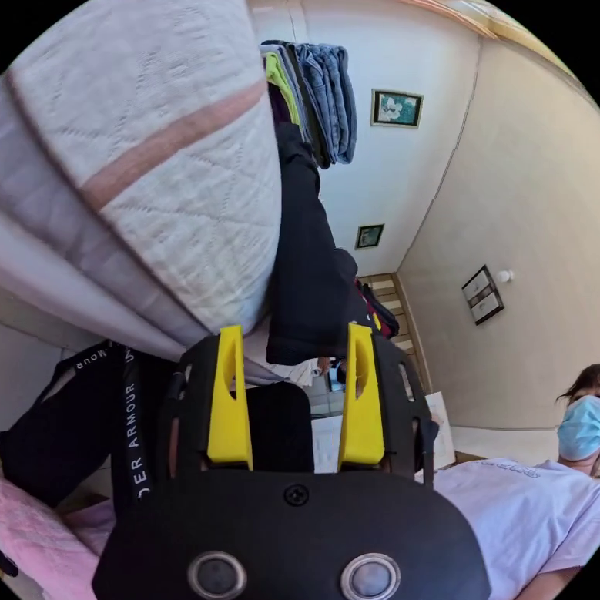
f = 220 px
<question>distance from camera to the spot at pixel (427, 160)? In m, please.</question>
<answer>The estimated depth of the spot at pixel (427, 160) from the camera is 2.71 m.</answer>
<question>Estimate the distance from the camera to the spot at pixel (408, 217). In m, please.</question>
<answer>Judging by eye, the spot at pixel (408, 217) is 3.76 m from the camera.</answer>
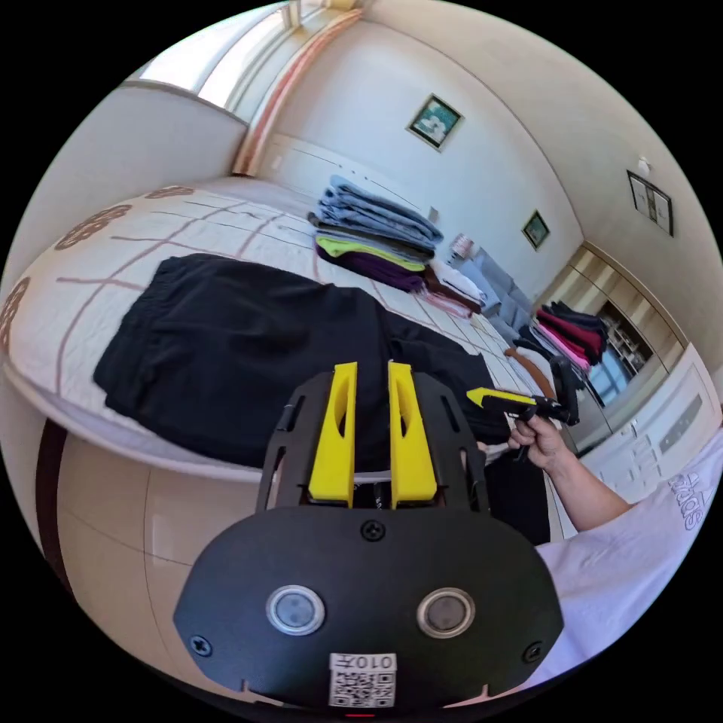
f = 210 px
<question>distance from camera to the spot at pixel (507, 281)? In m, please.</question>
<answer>The estimated depth of the spot at pixel (507, 281) from the camera is 3.05 m.</answer>
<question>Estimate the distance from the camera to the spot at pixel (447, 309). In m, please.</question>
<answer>Judging by eye, the spot at pixel (447, 309) is 1.08 m from the camera.</answer>
